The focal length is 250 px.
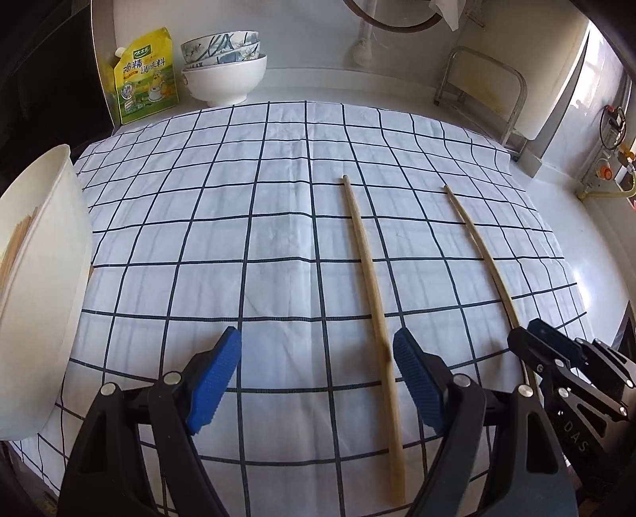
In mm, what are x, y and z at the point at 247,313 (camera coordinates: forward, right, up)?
(129, -39, -26)

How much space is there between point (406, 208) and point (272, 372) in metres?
0.159

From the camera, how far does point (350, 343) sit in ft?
0.412

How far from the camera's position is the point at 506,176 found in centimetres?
25.9

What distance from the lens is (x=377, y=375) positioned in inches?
4.58

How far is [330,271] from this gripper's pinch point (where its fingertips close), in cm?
3.8

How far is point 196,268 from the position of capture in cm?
14.2

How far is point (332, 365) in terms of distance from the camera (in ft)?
0.387

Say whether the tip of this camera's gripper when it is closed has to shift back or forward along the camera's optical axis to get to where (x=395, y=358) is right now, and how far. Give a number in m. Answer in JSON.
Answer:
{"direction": "back", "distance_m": 0.021}

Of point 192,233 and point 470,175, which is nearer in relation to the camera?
point 192,233

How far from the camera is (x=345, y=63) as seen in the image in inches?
13.38

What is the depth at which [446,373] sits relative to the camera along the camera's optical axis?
0.074 meters

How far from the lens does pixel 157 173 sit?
194 mm

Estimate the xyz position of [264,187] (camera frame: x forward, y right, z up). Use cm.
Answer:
(18.5, -4.3, 6.4)

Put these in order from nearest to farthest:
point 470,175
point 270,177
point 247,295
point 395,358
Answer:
point 395,358 → point 247,295 → point 270,177 → point 470,175

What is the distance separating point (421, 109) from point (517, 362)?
0.446m

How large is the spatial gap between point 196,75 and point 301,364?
14.13 inches

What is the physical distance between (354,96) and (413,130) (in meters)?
0.167

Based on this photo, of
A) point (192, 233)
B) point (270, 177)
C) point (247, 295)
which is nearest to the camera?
point (247, 295)

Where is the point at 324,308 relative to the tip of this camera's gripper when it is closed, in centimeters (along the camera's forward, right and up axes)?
(0.5, 0.4, 1.2)

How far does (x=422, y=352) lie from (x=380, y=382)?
0.038 metres

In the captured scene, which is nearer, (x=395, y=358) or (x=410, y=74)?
(x=395, y=358)

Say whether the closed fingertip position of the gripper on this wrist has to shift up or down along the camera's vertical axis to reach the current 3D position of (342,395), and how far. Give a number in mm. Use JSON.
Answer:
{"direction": "down", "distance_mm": 30}

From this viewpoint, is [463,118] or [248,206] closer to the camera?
[248,206]

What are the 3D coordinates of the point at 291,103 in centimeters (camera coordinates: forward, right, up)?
(25.4, -3.3, 20.4)

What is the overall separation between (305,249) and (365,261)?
3.9 centimetres

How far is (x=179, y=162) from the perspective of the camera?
0.204m
